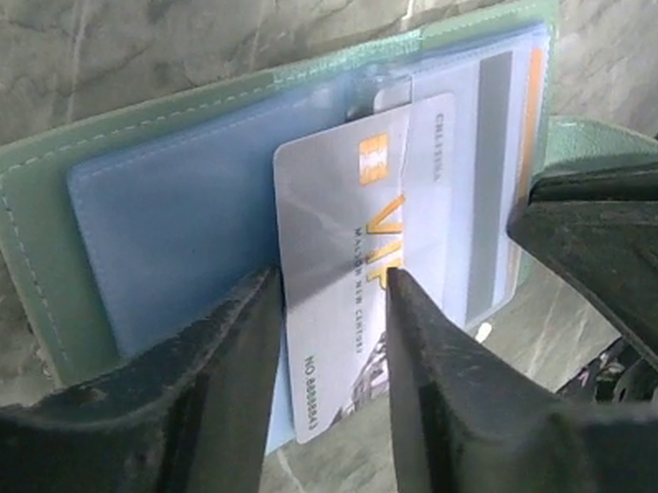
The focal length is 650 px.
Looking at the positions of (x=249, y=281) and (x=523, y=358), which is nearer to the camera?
(x=249, y=281)

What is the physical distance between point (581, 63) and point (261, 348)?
15.7cm

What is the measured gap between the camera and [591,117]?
0.227 metres

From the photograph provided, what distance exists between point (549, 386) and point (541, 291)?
0.217ft

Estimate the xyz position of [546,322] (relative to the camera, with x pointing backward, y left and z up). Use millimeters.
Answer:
(-271, -92, -32)

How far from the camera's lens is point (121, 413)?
72mm

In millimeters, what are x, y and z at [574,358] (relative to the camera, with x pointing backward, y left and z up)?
(-307, -118, -54)

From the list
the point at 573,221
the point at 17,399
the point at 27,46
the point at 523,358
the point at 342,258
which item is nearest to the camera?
the point at 27,46

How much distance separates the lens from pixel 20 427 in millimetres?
41

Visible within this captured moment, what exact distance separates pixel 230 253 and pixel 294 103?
35 millimetres

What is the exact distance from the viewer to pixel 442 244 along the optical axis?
0.182m

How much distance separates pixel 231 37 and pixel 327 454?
13.4 centimetres

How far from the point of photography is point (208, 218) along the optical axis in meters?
0.132

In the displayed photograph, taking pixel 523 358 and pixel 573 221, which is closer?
pixel 573 221

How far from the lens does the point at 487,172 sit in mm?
182

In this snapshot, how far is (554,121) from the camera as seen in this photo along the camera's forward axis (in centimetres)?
21.2

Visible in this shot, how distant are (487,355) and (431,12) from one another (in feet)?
0.323

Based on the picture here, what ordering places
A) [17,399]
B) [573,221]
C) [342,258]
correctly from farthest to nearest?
[573,221]
[342,258]
[17,399]

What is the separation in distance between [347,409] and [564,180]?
0.096 m

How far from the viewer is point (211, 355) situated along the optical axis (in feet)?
0.306

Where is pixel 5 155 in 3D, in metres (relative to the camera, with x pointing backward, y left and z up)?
(-0.110, 0.054, 0.015)

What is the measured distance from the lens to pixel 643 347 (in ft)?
0.602

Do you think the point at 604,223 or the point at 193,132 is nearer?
the point at 193,132
